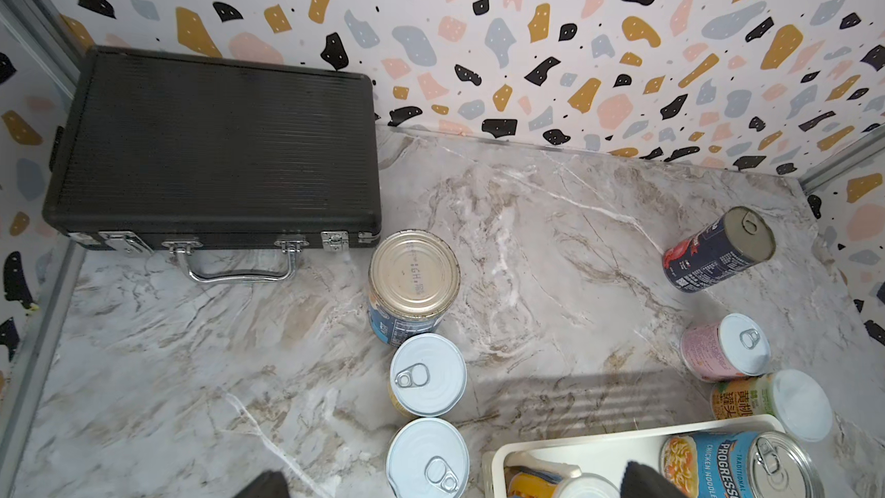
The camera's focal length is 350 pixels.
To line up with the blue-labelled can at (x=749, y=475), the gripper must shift right.
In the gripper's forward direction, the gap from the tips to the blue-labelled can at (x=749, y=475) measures 15.1 cm.
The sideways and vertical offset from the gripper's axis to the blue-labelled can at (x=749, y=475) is 27.1 cm to the right and 20.0 cm down.
